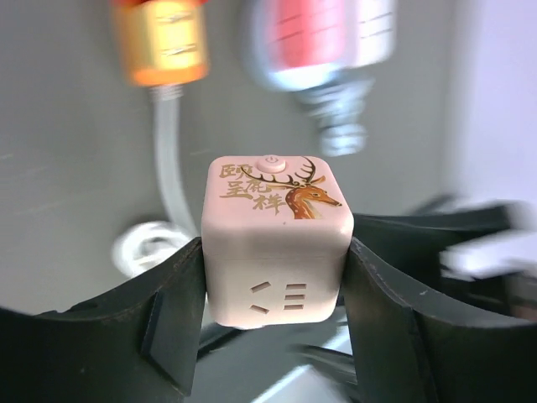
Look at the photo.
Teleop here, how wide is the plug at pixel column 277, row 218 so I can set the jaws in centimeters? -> The plug at pixel column 277, row 218: about 5.3 centimetres.
